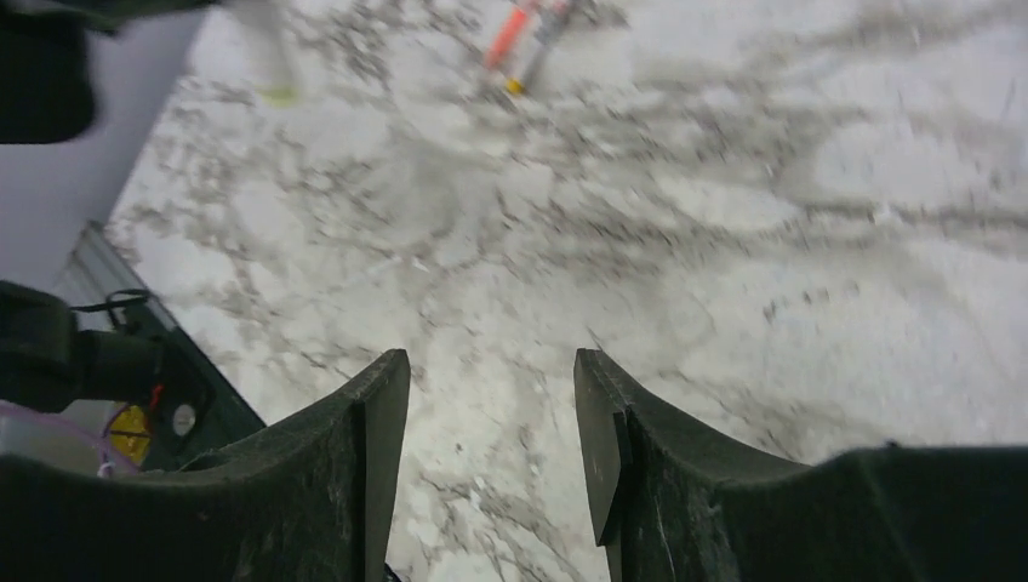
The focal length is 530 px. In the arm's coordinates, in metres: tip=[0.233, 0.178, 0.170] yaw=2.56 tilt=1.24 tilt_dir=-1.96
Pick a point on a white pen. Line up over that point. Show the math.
White pen: pixel (547, 27)
Where the gripper would land: (645, 405)
Error right in the picture ≈ -0.040 m
Error up in the picture ≈ 0.256 m
Picture right, in the arm's axes = (cos(yaw), sin(yaw)) = (cos(2.56), sin(2.56)) = (-0.836, 0.549)
Picture up, in the arm's axes = (-sin(yaw), cos(yaw)) = (-0.549, -0.836)
Move = error right · picture right + error up · picture up = -0.040 · (-0.836, 0.549) + 0.256 · (-0.549, -0.836) = (-0.107, -0.236) m
Goal = tip + move = (0.233, 0.178) + (-0.107, -0.236) = (0.126, -0.058) m
Length of the move = √((-0.107)² + (-0.236)²) = 0.259 m
Already lined up (within 0.02 m)? 0.259 ≥ 0.02, so no
